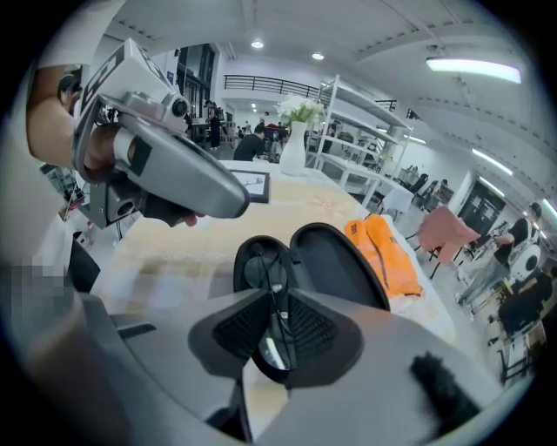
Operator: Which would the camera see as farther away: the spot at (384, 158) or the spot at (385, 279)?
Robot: spot at (384, 158)
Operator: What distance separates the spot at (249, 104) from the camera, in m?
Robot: 4.58
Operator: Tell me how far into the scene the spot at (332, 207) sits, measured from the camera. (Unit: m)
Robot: 0.35
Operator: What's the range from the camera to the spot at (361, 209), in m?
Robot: 0.38
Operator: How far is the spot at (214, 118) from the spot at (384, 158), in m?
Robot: 4.53
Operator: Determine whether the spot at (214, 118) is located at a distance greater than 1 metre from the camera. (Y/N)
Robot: Y
